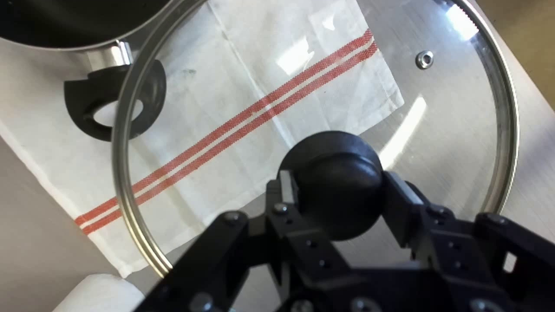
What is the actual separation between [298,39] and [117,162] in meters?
0.23

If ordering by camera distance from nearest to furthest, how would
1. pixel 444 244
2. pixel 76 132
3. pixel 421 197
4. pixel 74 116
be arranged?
pixel 444 244
pixel 421 197
pixel 74 116
pixel 76 132

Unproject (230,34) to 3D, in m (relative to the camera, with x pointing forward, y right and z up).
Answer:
(0.339, -0.050, 0.131)

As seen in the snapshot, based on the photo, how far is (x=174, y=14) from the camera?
0.590 ft

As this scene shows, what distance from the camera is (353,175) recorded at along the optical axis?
0.496 feet

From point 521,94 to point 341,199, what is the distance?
12.80 inches

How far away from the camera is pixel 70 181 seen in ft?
1.24

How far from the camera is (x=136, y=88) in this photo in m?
0.19

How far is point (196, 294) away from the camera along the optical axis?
3.25 inches

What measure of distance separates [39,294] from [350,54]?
0.49m

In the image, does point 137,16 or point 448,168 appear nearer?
point 137,16

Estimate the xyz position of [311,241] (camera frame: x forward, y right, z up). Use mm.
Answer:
(98, 11, -26)

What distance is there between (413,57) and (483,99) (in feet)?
0.31

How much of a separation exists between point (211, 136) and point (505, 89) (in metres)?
0.28

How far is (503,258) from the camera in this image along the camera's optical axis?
114mm

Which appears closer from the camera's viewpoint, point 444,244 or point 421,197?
point 444,244

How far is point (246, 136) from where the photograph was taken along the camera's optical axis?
36.5 cm

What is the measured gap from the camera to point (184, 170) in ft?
1.23

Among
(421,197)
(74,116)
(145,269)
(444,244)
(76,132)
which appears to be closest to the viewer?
(444,244)

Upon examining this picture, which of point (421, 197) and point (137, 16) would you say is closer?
point (421, 197)

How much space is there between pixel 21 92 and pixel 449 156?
19.30 inches

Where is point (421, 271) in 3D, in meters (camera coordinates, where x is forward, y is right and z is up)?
(0.096, 0.043, -0.035)

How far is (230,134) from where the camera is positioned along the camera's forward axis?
36.5 cm
